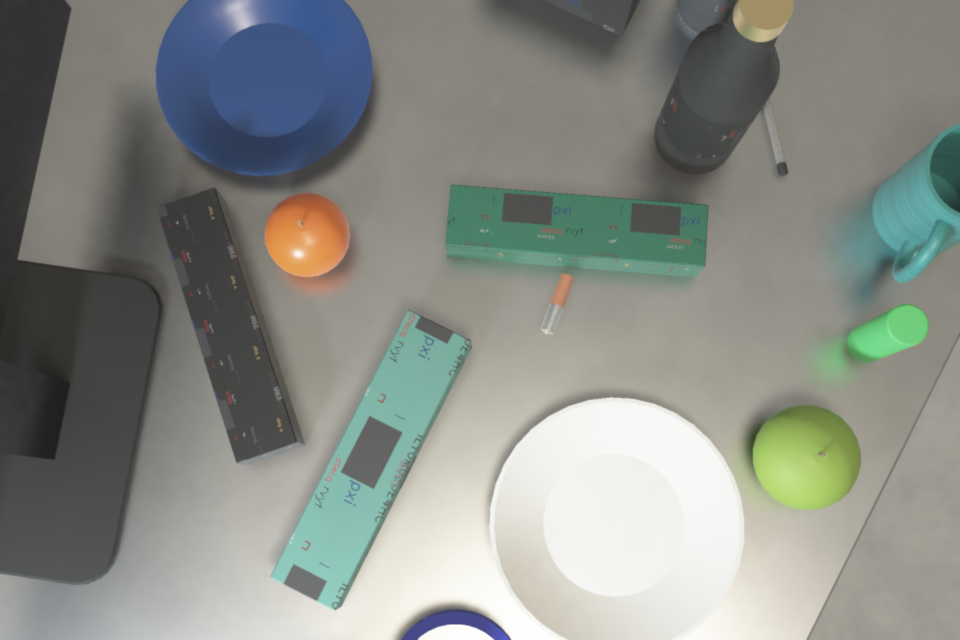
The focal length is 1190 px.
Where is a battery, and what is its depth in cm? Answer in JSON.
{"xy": [557, 303], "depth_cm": 85.5}
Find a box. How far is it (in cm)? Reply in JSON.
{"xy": [372, 461], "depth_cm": 81.0}
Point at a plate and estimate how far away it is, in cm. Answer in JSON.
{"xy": [616, 523], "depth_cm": 83.6}
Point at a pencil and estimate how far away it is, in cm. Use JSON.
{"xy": [775, 138], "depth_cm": 87.8}
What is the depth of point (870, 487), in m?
0.843
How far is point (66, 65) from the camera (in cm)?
89.7
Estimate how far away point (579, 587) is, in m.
0.829
